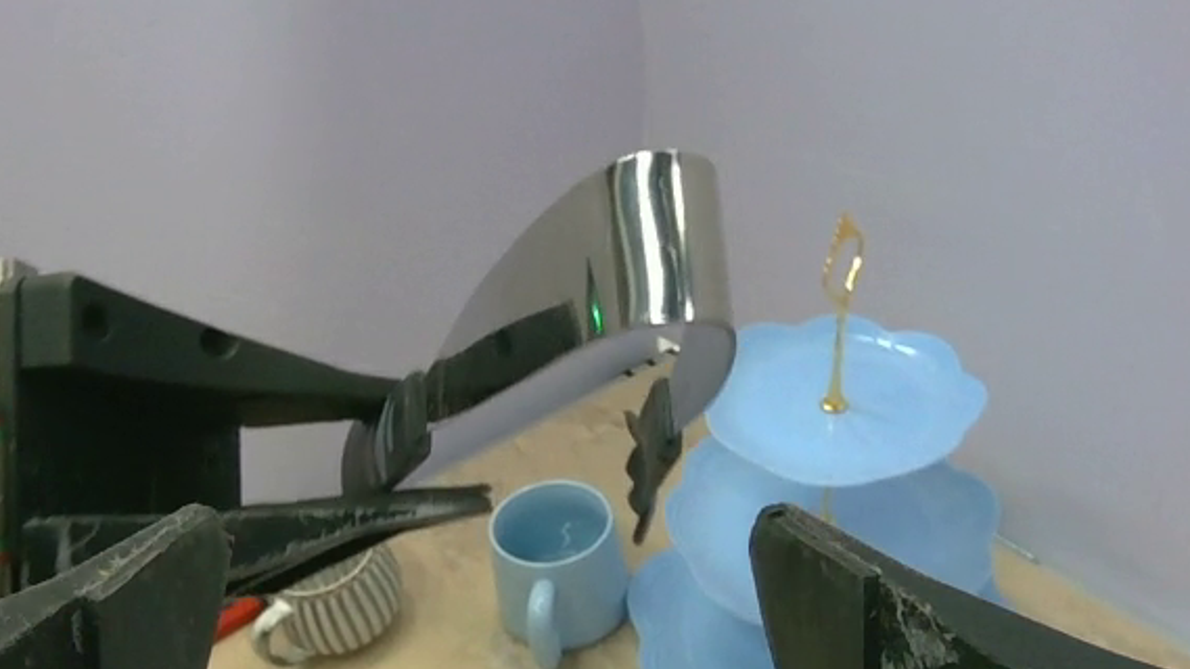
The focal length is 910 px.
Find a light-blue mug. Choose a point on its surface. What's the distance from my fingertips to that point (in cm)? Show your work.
Where the fingertips would meet: pixel (487, 523), depth ≈ 15.0 cm
Light-blue mug: pixel (551, 527), depth ≈ 70.6 cm
Forward = object depth - fingertip depth = 70.6 - 15.0 = 55.6 cm
Right of the fingertips ≈ 4.3 cm
Down from the fingertips ≈ 6.0 cm
Straight-line distance = sqrt(forward^2 + right^2 + down^2) = sqrt(55.6^2 + 4.3^2 + 6.0^2) = 56.1 cm
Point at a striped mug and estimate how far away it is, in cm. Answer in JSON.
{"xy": [335, 611], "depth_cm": 65.9}
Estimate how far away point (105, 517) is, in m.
0.20
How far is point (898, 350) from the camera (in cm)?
53.1
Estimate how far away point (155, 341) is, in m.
0.21
